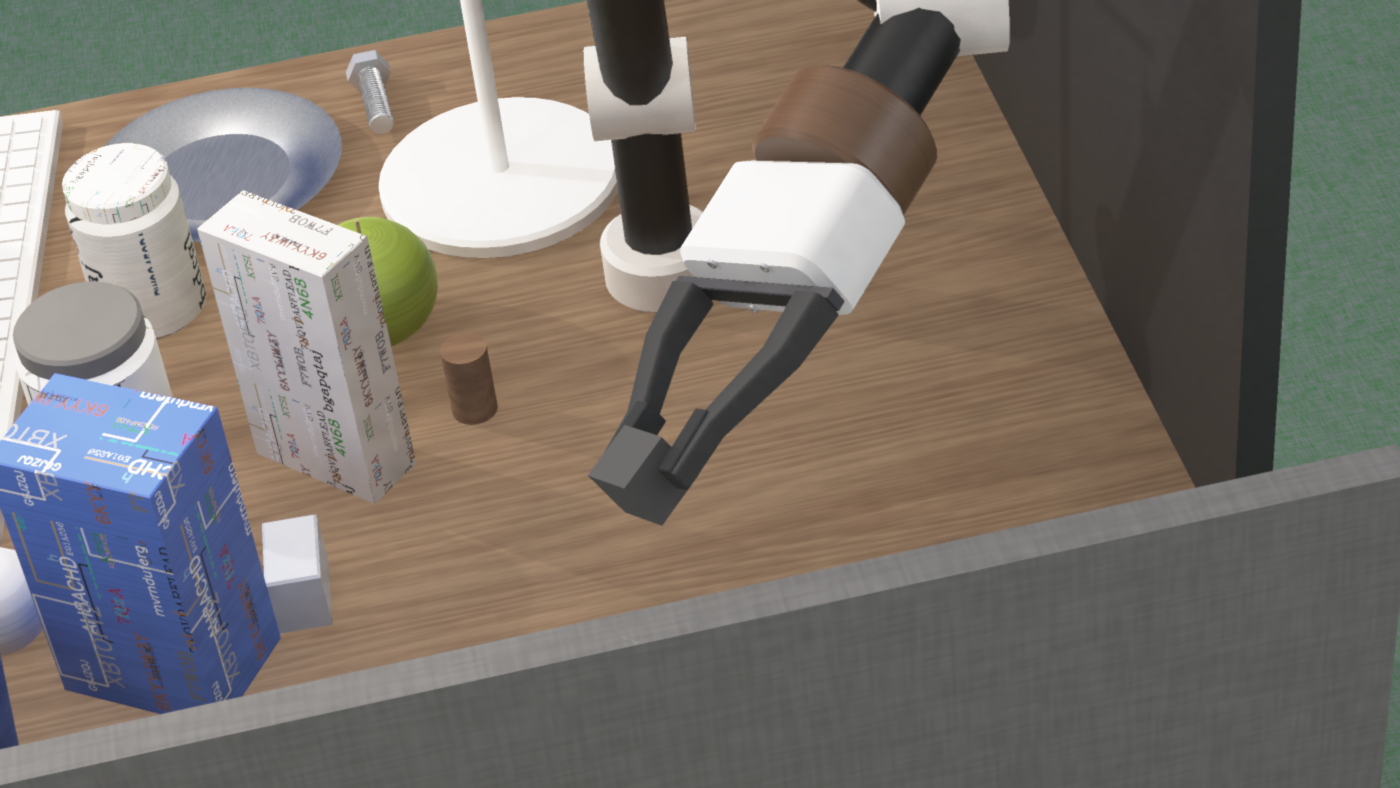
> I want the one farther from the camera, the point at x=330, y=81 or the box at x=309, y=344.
The point at x=330, y=81
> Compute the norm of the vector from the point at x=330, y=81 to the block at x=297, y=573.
0.50 m
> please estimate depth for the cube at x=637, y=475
1.17 m
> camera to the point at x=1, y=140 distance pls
1.82 m
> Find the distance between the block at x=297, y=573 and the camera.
1.46 m
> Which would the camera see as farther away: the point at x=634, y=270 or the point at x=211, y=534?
The point at x=634, y=270
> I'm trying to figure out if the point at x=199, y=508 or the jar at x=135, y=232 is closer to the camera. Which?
The point at x=199, y=508
